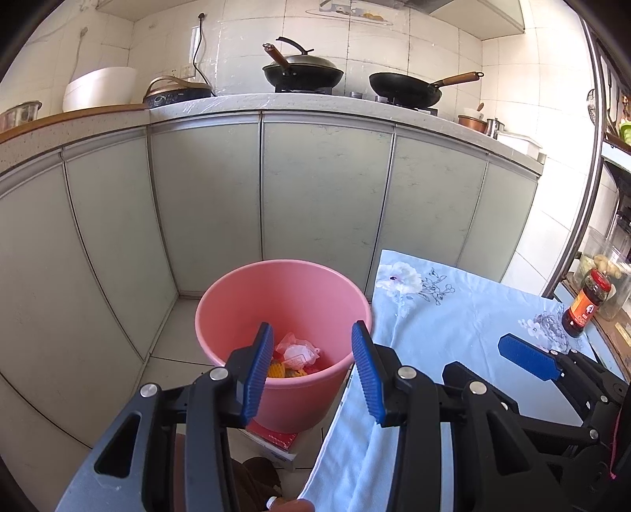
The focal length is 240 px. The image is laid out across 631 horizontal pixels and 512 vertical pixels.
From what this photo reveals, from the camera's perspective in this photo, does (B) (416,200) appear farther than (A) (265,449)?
Yes

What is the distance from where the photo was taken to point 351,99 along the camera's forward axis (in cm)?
55.4

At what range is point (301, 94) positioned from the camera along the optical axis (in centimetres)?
54.1

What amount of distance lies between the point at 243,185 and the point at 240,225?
0.138 meters

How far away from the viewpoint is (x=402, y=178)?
707 mm

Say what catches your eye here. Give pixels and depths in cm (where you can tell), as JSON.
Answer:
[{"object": "blue floral tablecloth", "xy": [453, 322], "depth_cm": 30.6}, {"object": "red-and-white box", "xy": [275, 440], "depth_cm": 34.3}, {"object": "pink bucket", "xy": [245, 307], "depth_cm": 39.0}, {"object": "red lid", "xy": [599, 280]}]

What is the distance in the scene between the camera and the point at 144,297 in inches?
25.55

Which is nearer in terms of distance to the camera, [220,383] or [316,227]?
[220,383]

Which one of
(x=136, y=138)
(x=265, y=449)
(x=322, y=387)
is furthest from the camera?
(x=136, y=138)

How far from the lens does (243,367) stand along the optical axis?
8.4 cm

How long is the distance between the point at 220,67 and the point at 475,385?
1434mm

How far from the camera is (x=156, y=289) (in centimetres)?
73.5

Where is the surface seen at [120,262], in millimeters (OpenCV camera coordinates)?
(-536, -15, 519)

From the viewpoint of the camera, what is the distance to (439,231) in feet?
2.692

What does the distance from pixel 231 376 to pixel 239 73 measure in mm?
1359

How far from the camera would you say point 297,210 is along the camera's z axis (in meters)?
0.753

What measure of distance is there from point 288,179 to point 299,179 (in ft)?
0.113

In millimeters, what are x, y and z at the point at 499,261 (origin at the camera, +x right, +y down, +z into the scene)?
(889, -27, 921)
